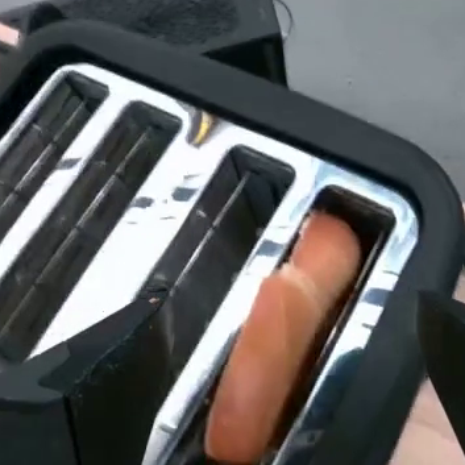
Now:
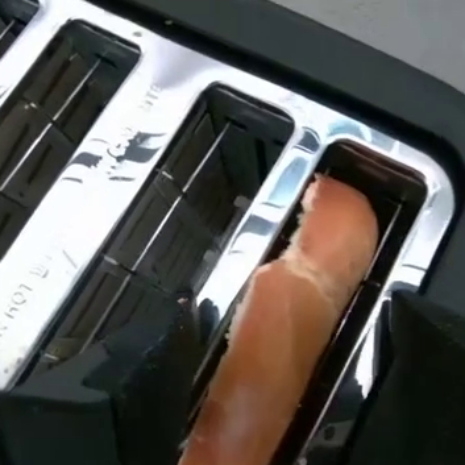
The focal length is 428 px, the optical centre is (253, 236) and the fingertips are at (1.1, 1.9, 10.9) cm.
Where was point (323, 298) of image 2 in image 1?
[309, 301]
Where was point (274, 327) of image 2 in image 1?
[272, 321]
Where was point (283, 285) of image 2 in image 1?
[279, 291]
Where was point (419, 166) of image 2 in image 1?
[389, 204]
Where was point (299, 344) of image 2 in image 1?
[291, 333]
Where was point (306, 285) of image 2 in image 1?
[296, 291]
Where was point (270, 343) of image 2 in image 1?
[269, 331]
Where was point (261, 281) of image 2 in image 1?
[264, 288]
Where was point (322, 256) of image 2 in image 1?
[309, 270]
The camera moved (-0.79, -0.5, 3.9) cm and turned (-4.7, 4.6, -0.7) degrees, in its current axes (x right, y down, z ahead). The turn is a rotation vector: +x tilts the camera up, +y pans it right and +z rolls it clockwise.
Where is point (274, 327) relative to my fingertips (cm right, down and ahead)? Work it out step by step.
Match in image 1: (272, 321)
Lens distortion: small
With the camera's turn undone = (272, 321) rotated by (4.7, -4.6, 0.7) degrees = (237, 285)
Shift in y = 285 - 327 = -42 px
Pixels from centre = 285 - 236 = 49 px
Depth = (focal length × move down - pixels from centre × move ahead) / shift = (428 × (-0.5) - 49 × 3.9) / (-42) = (-214 - 191.1) / (-42) = -405.1 / (-42) = 9.6 cm
Right of the camera = (x - centre x) × depth / focal length = (274 - 253) × 9.6 / 428 = 0.5 cm
Down from the camera = (y - centre y) × depth / focal length = (327 - 236) × 9.6 / 428 = 2.0 cm
From the fingertips = (right, down, depth) - fingertips = (0.5, 2.0, 9.6) - (1.1, 1.9, 10.9) = (-0.6, 0.1, -1.3) cm
Between the fingers? yes
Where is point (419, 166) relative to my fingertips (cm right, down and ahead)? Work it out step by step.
Match in image 1: (389, 204)
Lens distortion: small
With the camera's turn undone = (389, 204) rotated by (4.7, -4.6, 0.7) degrees = (354, 171)
Shift in x = 354 - 419 = -65 px
Pixels from centre = 354 - 253 = 101 px
Depth = (focal length × move right - pixels from centre × move ahead) / shift = (428 × (-0.79) - 101 × 3.9) / (-65) = (-338.12 - 393.9) / (-65) = -732.02 / (-65) = 11.3 cm
Right of the camera = (x - centre x) × depth / focal length = (419 - 253) × 11.3 / 428 = 4.4 cm
Down from the camera = (y - centre y) × depth / focal length = (166 - 236) × 11.3 / 428 = -1.8 cm
From the fingertips = (right, down, depth) - fingertips = (4.4, -1.8, 11.3) - (1.1, 1.9, 10.9) = (3.3, -3.7, 0.4) cm
Between the fingers? no
